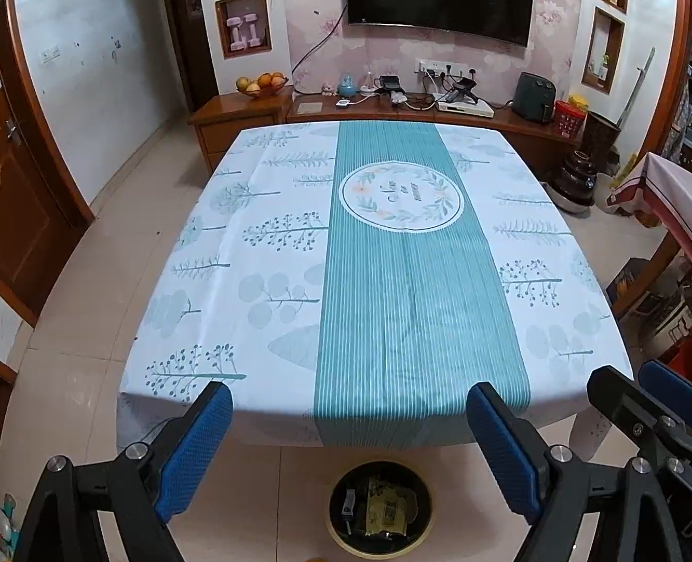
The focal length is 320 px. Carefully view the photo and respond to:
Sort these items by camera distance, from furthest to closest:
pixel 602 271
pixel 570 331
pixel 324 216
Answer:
pixel 602 271 > pixel 324 216 > pixel 570 331

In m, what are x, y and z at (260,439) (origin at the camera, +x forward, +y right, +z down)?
(0.347, -0.105, 0.192)

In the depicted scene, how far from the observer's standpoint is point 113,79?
5.373 feet

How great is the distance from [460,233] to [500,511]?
816 mm

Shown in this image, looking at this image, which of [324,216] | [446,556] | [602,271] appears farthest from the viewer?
[602,271]

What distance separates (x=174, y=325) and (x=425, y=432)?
32.1cm

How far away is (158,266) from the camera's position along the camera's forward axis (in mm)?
1349

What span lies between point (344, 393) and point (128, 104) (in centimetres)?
291.4

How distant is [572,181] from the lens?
4.691ft

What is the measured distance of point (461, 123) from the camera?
4.838ft

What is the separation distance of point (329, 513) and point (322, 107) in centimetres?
175.3

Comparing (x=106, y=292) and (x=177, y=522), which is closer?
(x=177, y=522)

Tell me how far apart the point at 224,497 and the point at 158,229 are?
1.40 meters

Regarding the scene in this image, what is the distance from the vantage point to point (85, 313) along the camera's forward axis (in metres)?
1.18

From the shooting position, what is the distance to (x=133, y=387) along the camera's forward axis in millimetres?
299

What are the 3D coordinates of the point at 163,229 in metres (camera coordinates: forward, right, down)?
(1.524, -0.990, -0.295)

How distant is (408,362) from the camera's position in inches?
12.50

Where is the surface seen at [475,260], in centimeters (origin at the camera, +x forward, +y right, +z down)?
(40.7, 17.5, -2.9)

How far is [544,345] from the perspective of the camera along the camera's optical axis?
0.32m

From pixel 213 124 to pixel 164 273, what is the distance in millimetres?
1300

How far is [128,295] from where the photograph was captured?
1241 millimetres

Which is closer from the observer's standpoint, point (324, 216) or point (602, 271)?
point (324, 216)

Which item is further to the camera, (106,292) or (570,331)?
(106,292)
